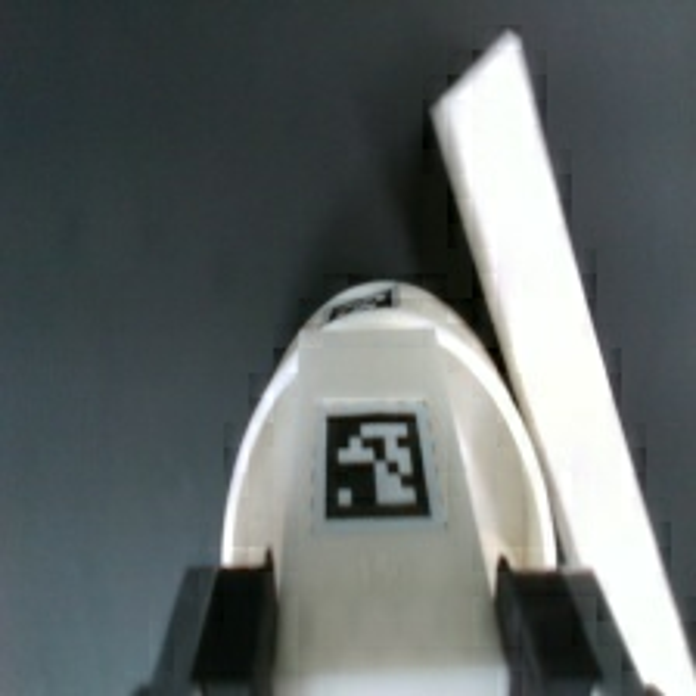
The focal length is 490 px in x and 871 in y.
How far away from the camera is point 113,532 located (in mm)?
186

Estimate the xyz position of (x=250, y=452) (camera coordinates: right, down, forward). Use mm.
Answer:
(-27, 16, 127)

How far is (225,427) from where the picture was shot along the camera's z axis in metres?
0.179

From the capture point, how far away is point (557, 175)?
16.2cm

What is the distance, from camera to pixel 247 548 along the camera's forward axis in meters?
0.131

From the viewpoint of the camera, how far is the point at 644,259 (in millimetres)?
164

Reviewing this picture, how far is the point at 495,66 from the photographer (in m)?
0.130

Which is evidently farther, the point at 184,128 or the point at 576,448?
the point at 184,128

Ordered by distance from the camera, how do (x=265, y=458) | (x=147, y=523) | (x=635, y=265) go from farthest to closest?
1. (x=147, y=523)
2. (x=635, y=265)
3. (x=265, y=458)

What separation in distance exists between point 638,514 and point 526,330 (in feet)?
0.149

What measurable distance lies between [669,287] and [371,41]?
109 mm

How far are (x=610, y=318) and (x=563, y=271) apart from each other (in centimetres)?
4.3

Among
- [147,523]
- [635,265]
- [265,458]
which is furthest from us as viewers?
[147,523]

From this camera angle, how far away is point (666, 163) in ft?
0.525

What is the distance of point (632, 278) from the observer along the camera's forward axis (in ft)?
0.541

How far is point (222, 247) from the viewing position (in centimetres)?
17.1

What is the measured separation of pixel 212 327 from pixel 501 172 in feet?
0.335

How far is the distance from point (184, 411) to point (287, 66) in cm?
7.8

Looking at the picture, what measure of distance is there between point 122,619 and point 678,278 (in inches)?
8.35

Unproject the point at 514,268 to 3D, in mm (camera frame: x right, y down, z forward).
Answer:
(45, -11, 136)

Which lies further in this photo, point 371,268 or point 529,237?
point 371,268

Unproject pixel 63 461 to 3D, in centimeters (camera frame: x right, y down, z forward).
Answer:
(-10.8, 2.5, 18.4)
